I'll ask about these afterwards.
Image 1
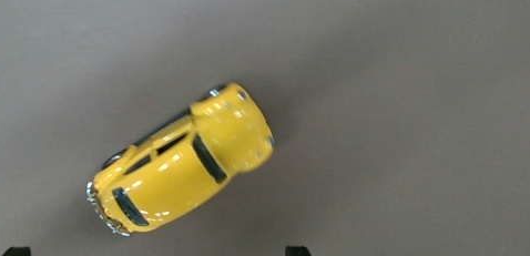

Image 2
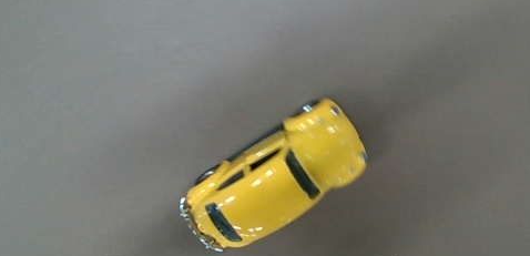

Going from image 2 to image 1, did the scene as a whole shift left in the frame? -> Yes
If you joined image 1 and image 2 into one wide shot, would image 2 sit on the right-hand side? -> No
